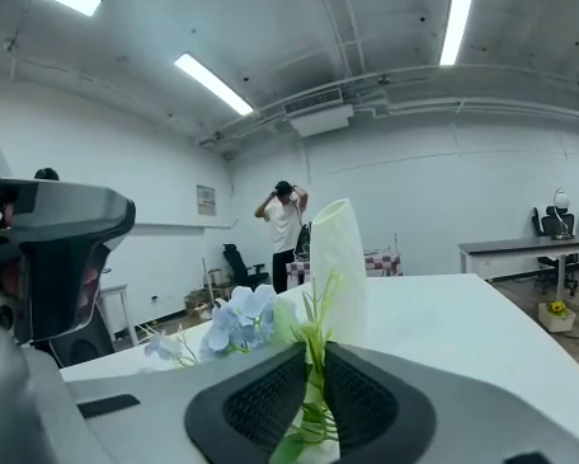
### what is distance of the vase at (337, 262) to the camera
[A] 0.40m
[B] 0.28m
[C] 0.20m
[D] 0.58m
C

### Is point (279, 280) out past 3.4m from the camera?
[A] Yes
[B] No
B

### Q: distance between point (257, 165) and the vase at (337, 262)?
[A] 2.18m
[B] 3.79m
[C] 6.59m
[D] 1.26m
B

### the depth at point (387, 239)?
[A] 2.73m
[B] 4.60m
A

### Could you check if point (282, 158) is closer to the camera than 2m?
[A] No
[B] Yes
A

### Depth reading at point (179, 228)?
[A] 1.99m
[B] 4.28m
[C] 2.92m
C

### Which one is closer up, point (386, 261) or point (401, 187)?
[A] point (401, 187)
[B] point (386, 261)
B

